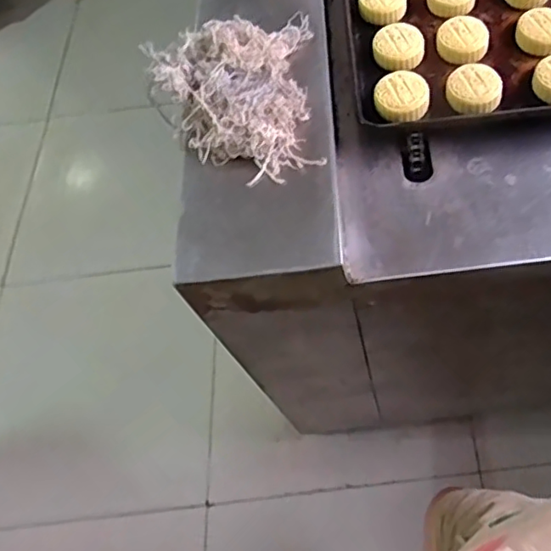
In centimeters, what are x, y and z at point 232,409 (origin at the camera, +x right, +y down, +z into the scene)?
(-9.1, 30.8, 148.7)

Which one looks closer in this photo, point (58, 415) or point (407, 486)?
point (407, 486)

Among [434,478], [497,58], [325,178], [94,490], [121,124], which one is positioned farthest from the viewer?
[121,124]

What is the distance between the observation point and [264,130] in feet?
2.14

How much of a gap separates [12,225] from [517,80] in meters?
1.61

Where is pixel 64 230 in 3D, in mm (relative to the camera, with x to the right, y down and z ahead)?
(-623, -146, 1916)

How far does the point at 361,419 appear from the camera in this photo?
122.7 cm

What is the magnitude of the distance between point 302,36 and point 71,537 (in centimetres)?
123.8

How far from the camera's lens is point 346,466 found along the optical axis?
139.2 centimetres

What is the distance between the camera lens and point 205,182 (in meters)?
0.67

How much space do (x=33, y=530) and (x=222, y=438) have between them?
1.439ft

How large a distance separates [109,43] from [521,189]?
1774 millimetres

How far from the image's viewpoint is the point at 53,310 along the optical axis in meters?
1.61

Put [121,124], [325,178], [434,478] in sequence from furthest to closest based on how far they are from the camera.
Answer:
[121,124] > [434,478] > [325,178]

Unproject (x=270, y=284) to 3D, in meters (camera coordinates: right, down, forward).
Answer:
(-0.003, 0.008, 0.637)

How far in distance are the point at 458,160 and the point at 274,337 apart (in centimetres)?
32.4

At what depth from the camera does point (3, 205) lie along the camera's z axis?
1926 mm

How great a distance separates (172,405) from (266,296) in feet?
3.32

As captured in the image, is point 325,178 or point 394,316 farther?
point 394,316

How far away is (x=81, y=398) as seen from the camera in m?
1.57

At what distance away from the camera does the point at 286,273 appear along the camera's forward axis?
2.023 ft

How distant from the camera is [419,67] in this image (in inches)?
28.46

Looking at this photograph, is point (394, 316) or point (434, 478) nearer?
point (394, 316)
